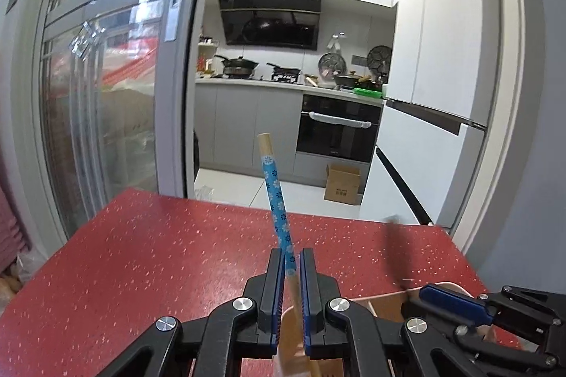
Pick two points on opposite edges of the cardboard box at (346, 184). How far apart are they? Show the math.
True size ~ 24.1 cm
Edges: (326, 182), (359, 186)
Apparent size = sqrt((359 - 326)**2 + (186 - 182)**2) = 33 px
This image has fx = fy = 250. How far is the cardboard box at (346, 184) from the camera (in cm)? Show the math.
Depth = focal length * true size / apparent size = 250 * 24.1 / 33 = 182.6 cm
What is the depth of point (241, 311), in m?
0.074
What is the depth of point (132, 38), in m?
0.405
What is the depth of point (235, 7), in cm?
171.7
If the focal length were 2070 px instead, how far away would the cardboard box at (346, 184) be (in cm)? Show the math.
Depth = focal length * true size / apparent size = 2070 * 24.1 / 33 = 1511.7 cm
